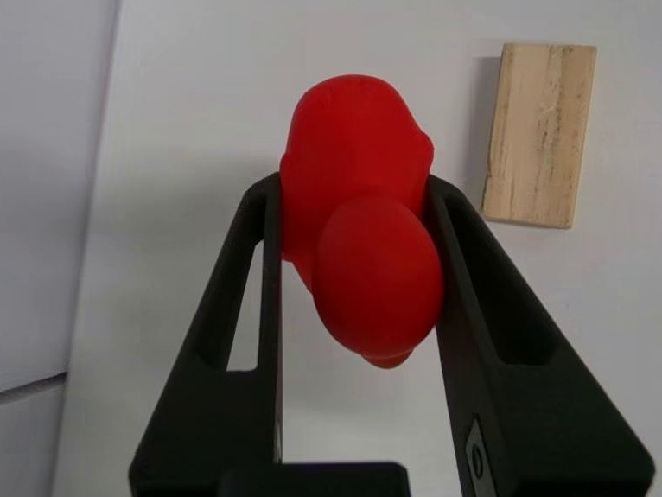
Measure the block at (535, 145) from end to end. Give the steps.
True size ~ 6.1 cm
Edge pixels: (525, 223), (550, 45)
Size in the image = sqrt((550 - 525)**2 + (223 - 45)**2) = 180 px
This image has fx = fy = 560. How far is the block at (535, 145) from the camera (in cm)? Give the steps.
Distance = focal length * true size / size in the image = 560 * 6.1 / 180 = 19.0 cm
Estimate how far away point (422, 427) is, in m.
0.217
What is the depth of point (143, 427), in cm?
26.8
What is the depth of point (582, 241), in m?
0.197
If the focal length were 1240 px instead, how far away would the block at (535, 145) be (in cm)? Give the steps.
Distance = focal length * true size / size in the image = 1240 * 6.1 / 180 = 42.0 cm
